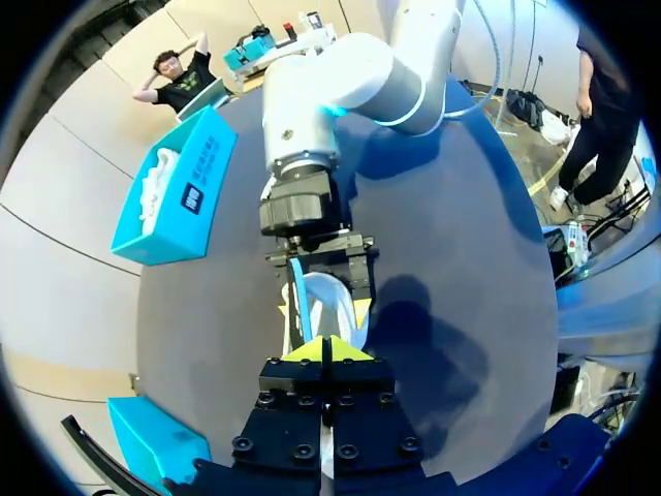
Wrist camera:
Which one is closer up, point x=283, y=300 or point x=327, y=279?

point x=327, y=279

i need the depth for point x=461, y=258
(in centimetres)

26.9 cm

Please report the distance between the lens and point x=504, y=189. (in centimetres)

27.3 cm

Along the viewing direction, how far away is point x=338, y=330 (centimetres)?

20.7 cm

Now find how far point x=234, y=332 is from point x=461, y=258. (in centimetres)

37.9 cm

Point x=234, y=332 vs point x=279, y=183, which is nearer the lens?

point x=279, y=183

